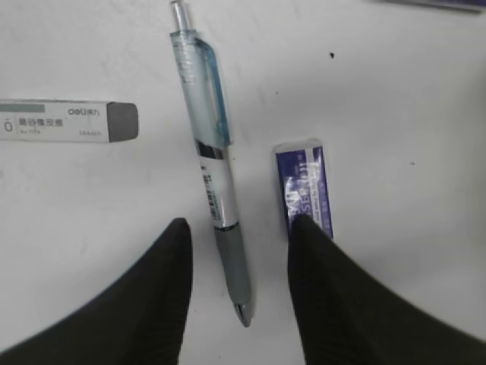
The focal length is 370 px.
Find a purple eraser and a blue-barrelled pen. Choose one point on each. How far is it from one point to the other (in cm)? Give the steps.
Purple eraser: pixel (304, 186), depth ≈ 15.6 cm
Blue-barrelled pen: pixel (209, 163), depth ≈ 15.4 cm
Offset across the image ≈ 4.1 cm
Depth offset = 15.6 - 15.4 = 0.2 cm
Straight-line distance = √(offset across the image² + depth offset²) = √(4.1² + 0.2²) = 4.1 cm
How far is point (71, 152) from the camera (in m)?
0.162
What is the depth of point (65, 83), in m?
0.153
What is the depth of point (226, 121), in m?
0.156
